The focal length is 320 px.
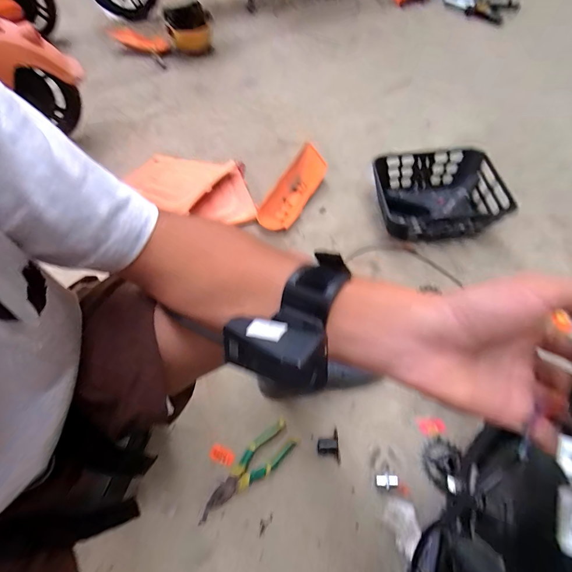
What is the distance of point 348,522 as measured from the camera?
0.570 meters

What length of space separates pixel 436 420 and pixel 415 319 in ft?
1.887

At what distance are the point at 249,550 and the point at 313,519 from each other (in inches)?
4.75

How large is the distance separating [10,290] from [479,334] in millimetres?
307

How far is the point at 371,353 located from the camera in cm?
19.8

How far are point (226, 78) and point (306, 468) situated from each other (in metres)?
1.596

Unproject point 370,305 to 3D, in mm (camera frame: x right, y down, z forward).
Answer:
(53, 12, 204)

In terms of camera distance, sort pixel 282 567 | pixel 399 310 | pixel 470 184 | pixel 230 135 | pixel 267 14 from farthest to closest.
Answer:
pixel 267 14 → pixel 230 135 → pixel 470 184 → pixel 282 567 → pixel 399 310

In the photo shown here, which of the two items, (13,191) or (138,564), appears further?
(138,564)

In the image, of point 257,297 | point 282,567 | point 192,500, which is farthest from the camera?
point 192,500

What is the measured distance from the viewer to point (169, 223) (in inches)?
10.97

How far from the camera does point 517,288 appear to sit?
175 millimetres

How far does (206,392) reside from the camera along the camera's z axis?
0.699 m

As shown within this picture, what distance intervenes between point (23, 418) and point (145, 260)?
6.80 inches

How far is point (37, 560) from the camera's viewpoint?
31.3cm

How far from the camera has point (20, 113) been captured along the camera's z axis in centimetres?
20.7

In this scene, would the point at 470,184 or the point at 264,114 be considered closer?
the point at 470,184

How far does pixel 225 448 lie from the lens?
0.646m

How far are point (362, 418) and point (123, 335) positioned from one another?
51.3cm

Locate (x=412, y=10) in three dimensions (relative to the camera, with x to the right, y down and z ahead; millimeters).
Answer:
(709, -1543, 1815)

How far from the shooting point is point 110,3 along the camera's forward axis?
5.858ft

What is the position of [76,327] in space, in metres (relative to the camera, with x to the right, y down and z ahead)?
(-0.197, 0.039, 0.305)
